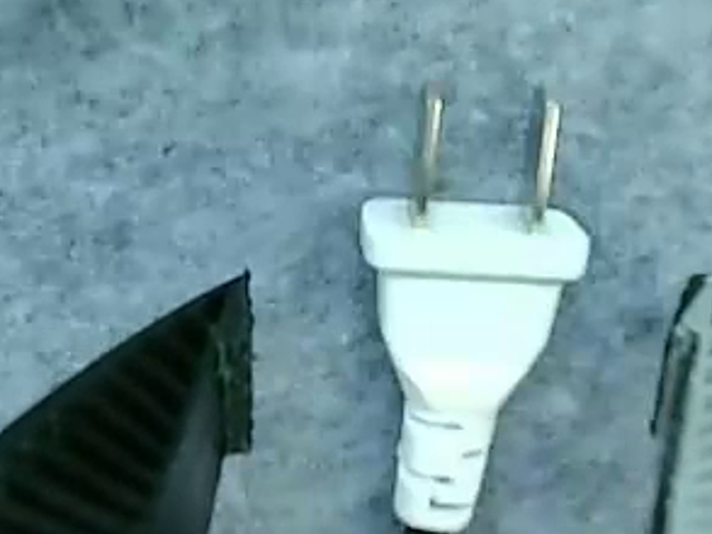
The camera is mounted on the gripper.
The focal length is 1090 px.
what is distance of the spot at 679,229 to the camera 12.5 cm.
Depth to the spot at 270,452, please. 13.9 cm.
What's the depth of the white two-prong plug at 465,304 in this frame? 12.1 cm.
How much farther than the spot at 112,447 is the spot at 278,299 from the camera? 2.9 cm.
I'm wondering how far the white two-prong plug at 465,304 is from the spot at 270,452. 3.4 cm.
